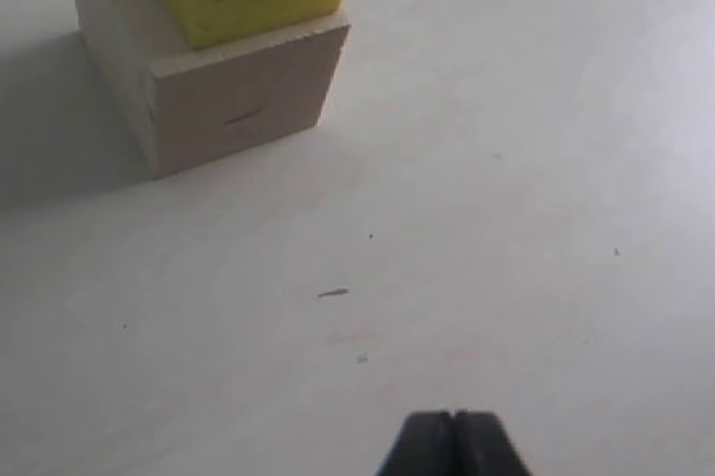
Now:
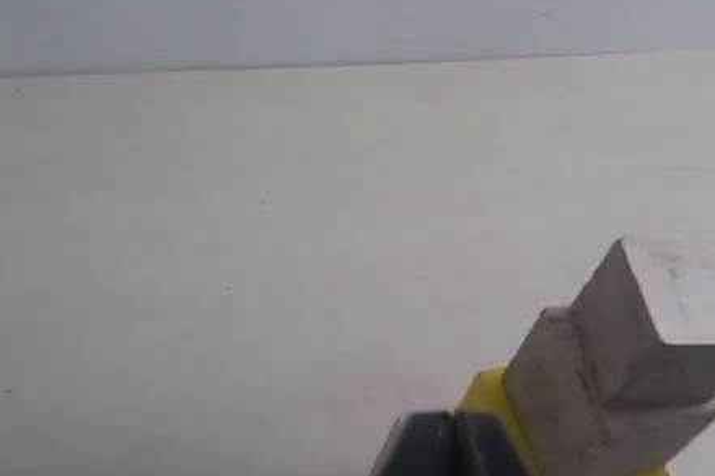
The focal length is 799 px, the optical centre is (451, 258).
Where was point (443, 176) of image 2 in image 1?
out of view
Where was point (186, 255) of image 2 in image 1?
out of view
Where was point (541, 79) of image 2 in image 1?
out of view
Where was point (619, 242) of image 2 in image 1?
out of view
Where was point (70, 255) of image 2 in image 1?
out of view
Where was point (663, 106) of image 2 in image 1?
out of view
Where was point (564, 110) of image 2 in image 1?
out of view
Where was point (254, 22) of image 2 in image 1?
out of view
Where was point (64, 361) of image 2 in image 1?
out of view
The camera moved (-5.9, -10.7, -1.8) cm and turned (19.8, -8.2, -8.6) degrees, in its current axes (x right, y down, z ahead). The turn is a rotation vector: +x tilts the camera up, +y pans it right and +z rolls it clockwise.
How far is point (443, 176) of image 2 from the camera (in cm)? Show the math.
Match in image 1: out of view, so can't triangulate
Estimated depth ~ 57.7 cm
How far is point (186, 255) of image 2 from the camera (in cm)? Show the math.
Match in image 1: out of view, so can't triangulate
Estimated depth ~ 47.6 cm
